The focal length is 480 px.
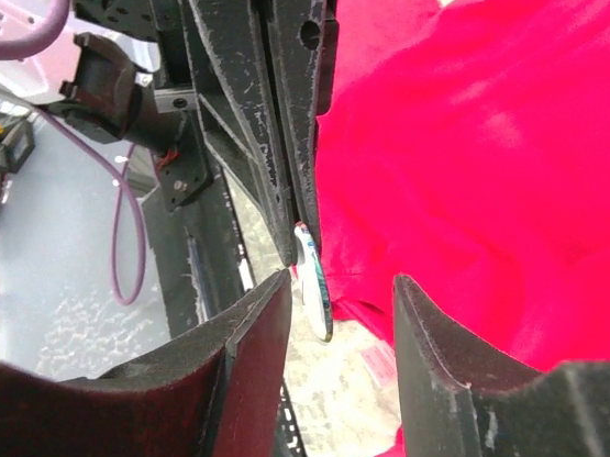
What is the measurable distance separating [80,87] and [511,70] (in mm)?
370

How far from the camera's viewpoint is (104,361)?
570mm

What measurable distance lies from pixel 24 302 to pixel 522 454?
81.8cm

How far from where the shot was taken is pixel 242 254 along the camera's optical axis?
46.8 cm

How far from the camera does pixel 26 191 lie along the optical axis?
825mm

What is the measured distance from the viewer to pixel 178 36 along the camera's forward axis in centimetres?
19.9

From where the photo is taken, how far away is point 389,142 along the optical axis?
37.4 centimetres

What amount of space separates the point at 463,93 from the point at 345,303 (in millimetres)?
178

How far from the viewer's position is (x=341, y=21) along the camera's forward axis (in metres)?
0.44

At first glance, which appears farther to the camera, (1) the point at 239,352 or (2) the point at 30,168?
(2) the point at 30,168

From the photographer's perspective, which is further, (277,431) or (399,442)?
(277,431)

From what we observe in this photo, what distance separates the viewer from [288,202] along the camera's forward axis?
0.17 m

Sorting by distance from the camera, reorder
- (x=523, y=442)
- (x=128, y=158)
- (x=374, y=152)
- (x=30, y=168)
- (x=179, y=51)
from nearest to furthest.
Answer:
(x=523, y=442) < (x=179, y=51) < (x=374, y=152) < (x=128, y=158) < (x=30, y=168)

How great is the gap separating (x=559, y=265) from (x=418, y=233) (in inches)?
3.92

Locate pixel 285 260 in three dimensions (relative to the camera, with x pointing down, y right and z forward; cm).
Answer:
(1.2, -0.7, 17.7)

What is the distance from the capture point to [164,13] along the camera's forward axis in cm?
17.8

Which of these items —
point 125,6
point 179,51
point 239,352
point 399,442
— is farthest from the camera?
point 399,442

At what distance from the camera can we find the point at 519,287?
28.4 cm

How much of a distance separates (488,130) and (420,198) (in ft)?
0.23

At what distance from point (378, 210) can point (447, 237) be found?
0.232 ft

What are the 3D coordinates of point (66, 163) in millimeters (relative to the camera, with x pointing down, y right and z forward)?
(-98, -354, 753)

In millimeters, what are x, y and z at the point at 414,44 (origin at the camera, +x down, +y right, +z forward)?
(-141, 84, 356)
